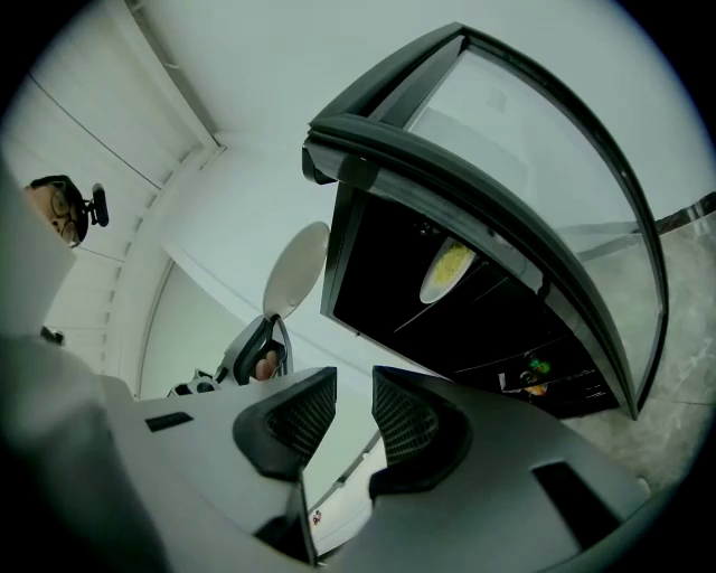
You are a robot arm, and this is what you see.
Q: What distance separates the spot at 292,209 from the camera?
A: ~92.1 centimetres
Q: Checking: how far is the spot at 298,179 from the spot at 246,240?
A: ~50.1 centimetres
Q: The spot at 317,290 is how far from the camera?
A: ~84.8 centimetres
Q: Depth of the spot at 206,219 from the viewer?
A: ~94.5 centimetres
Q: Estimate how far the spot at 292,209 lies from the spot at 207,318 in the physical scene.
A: ~96.5 centimetres
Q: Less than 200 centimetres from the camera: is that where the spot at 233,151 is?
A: Yes
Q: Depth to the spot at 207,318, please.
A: ~95.9 centimetres
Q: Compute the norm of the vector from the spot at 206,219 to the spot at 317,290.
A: ~102.5 centimetres
